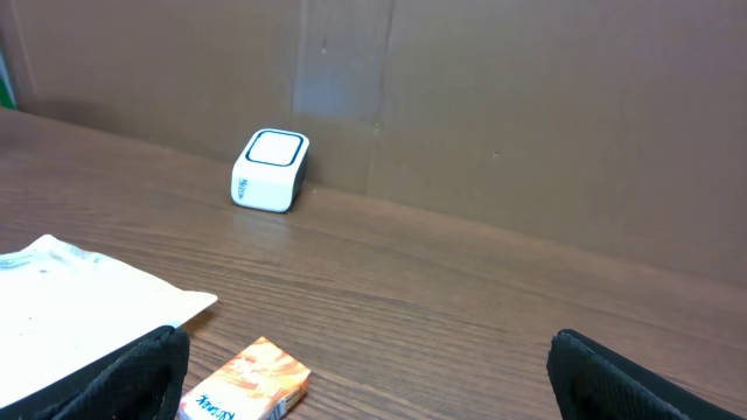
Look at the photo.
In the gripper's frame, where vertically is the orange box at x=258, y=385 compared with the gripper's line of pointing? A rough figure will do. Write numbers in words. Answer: Fifteen centimetres down.
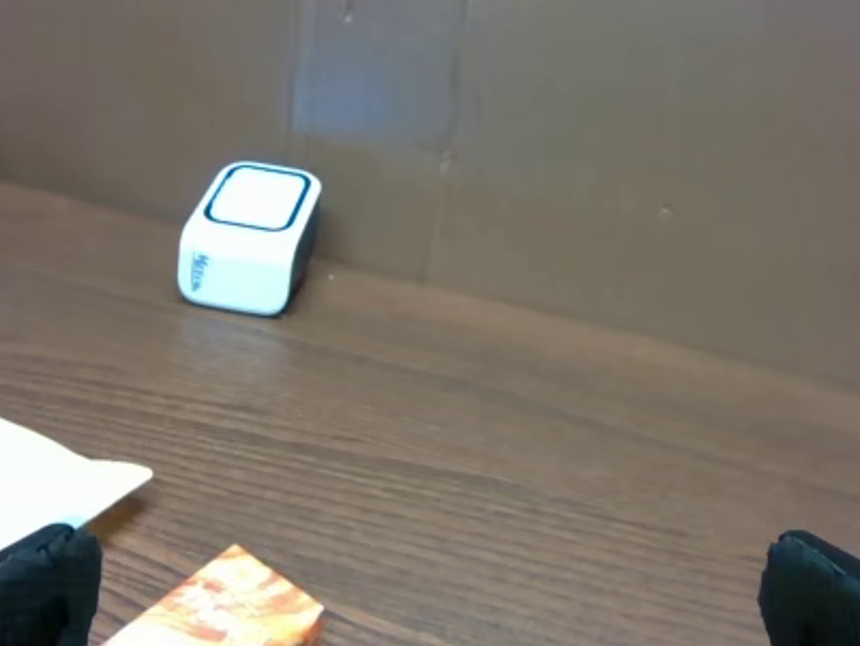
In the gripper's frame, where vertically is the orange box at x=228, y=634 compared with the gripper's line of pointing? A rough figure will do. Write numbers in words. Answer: Fifteen centimetres down.
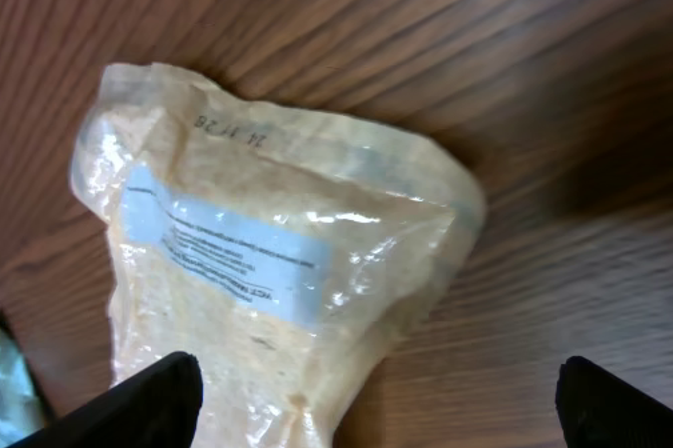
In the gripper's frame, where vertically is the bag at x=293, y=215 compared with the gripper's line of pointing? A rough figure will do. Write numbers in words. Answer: Two centimetres up.
